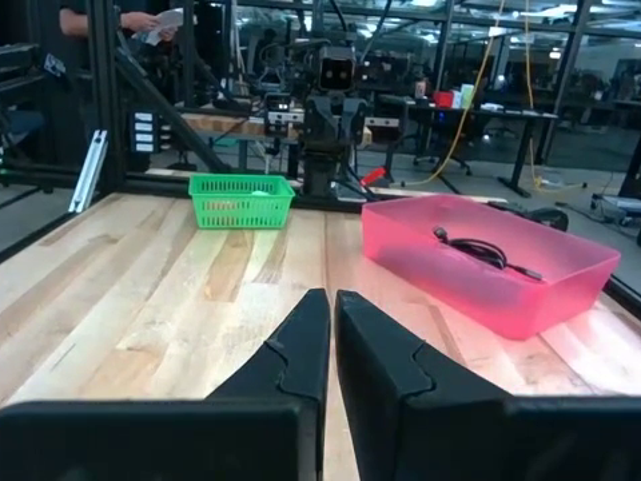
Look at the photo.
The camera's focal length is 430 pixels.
Depth estimate for the surface at x=452, y=334, please.
(A) 15.2 centimetres (B) 43.5 centimetres (C) 30.6 centimetres (D) 21.5 centimetres
=> B
the surface at x=522, y=106 or the surface at x=200, y=107 nearer to camera
(A) the surface at x=200, y=107 (B) the surface at x=522, y=106
=> A
What depth would a depth sensor at the camera report for the surface at x=346, y=90?
(A) 58.5 centimetres (B) 85.8 centimetres (C) 39.9 centimetres (D) 27.2 centimetres
=> A
